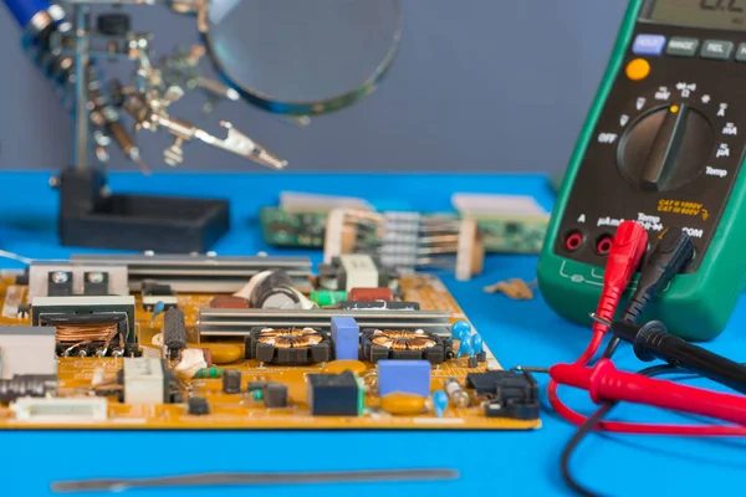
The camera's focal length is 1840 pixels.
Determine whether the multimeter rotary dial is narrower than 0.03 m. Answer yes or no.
No.

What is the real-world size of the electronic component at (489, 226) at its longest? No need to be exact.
0.15 m.

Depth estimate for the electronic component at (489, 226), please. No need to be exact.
0.96 m.

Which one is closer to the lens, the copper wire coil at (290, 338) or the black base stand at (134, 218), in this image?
The copper wire coil.

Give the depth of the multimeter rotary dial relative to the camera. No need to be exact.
0.80 m.

